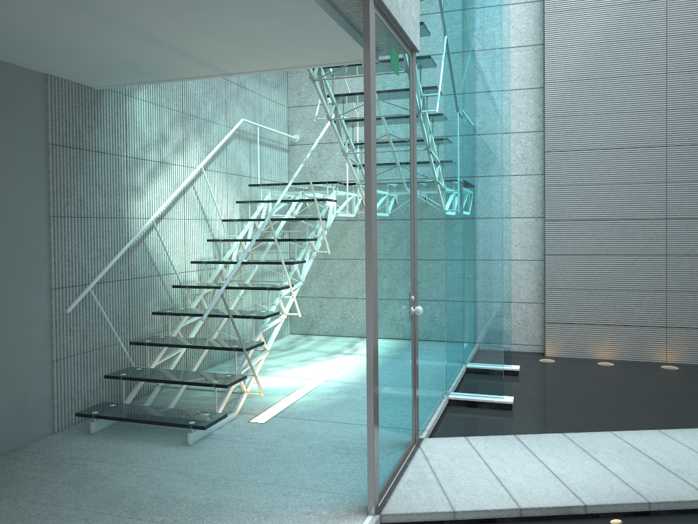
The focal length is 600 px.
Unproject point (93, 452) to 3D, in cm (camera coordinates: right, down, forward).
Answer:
(-131, 108, 309)

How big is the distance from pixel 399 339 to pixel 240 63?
1645 mm

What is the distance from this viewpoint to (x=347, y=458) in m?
2.97

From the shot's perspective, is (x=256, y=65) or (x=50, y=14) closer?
(x=50, y=14)

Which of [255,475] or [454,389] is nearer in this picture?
[255,475]

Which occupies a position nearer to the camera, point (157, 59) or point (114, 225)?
point (157, 59)

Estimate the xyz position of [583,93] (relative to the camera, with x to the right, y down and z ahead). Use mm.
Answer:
(2084, -1305, 5361)

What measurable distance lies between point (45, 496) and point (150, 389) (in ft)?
5.35

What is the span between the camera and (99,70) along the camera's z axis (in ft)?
10.8

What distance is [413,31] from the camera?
118 inches

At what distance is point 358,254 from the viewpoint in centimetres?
623

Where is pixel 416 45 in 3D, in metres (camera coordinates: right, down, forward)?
(0.35, -1.00, 3.08)

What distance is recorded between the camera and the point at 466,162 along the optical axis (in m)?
4.01

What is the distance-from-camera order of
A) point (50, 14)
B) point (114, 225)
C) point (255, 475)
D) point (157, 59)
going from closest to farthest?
point (50, 14), point (255, 475), point (157, 59), point (114, 225)

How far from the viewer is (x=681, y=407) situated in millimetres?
3936

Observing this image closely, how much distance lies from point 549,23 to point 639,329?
283 centimetres

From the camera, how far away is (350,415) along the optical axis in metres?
3.66

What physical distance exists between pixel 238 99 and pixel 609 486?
422 cm

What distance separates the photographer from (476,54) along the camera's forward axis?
397 cm

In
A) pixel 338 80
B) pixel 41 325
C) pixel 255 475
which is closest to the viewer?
pixel 255 475

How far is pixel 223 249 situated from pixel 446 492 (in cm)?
315

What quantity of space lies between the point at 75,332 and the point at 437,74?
2.70 meters

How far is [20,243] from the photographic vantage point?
3.19m
